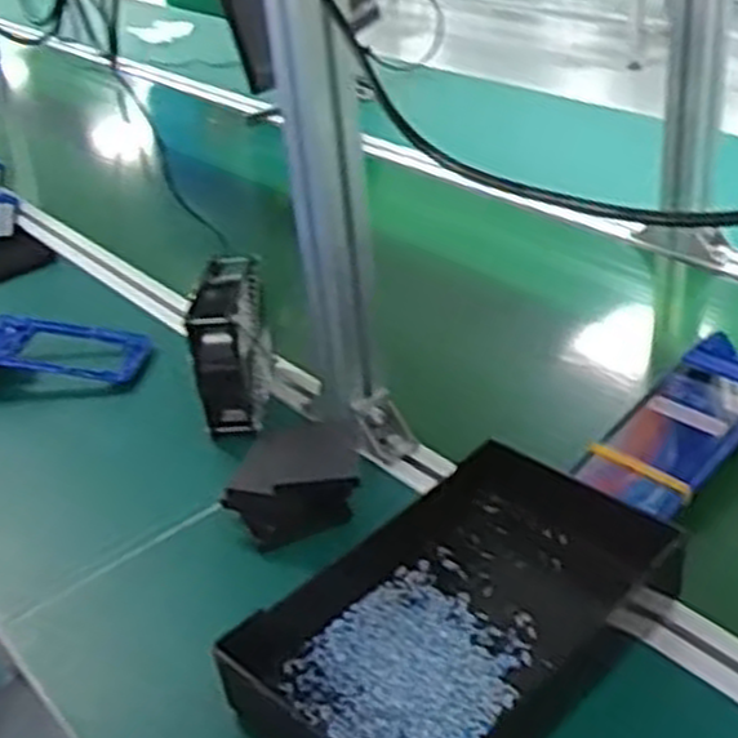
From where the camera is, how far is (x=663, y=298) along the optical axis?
1.063 metres

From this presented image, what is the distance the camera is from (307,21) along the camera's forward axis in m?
0.651

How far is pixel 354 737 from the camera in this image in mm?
576

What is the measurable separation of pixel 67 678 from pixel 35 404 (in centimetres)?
31.9

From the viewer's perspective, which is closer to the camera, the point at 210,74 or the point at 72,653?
the point at 72,653

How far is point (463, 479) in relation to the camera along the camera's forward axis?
0.697m

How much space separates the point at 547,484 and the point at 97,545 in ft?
1.080

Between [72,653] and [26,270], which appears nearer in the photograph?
[72,653]

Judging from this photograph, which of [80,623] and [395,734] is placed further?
[80,623]

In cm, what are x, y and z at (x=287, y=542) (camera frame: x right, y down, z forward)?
(-5.9, 12.5, 73.0)

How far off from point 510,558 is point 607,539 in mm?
65

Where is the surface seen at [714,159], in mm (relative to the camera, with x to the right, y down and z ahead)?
(344, -209, 1010)

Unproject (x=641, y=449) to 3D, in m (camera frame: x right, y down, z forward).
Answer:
(0.203, 0.060, 0.755)

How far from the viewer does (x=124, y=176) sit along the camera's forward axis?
2.398 meters

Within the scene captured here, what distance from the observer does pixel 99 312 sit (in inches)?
45.21

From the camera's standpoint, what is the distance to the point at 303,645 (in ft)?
2.058

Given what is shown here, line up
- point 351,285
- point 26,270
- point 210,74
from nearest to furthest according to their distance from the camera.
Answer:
point 351,285
point 26,270
point 210,74

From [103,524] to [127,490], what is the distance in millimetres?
37

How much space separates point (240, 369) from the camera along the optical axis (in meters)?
0.817

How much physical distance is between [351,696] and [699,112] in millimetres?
673

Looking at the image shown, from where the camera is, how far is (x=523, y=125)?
5.595 ft

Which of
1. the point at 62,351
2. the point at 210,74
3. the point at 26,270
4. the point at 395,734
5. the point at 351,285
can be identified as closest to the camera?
the point at 395,734

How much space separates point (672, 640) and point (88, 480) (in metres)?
0.459
